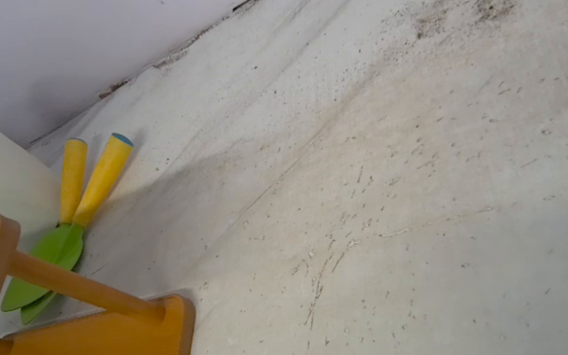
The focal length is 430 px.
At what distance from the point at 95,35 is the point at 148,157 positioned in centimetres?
18.1

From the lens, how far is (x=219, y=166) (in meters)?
0.398

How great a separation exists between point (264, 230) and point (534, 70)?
199mm

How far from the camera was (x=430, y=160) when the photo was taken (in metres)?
0.273

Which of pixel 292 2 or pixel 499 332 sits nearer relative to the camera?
pixel 499 332

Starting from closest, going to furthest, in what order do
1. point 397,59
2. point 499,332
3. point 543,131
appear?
point 499,332 → point 543,131 → point 397,59

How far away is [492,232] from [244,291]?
6.67 inches

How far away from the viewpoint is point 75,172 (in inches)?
20.60

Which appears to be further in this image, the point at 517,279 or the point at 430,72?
the point at 430,72

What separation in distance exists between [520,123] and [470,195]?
0.048 metres

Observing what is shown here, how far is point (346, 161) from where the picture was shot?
1.029ft

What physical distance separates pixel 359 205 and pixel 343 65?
127 millimetres

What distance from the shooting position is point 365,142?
1.019 feet

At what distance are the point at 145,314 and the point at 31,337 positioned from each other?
0.660 feet

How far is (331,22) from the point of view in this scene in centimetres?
40.3

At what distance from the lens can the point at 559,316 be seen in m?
0.192

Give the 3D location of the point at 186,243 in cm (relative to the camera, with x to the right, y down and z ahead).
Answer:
(-8.5, 5.5, 37.5)

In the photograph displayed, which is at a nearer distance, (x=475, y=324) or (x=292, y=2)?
(x=475, y=324)

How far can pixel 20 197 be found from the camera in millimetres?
492

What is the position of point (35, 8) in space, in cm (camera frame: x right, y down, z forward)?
(-29.2, -18.2, 53.9)

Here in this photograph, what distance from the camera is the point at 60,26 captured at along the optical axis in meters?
0.555

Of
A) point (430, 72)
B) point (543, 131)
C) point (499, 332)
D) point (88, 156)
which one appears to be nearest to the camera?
point (499, 332)

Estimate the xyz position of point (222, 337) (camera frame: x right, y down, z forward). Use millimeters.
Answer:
(-44, 107, 300)
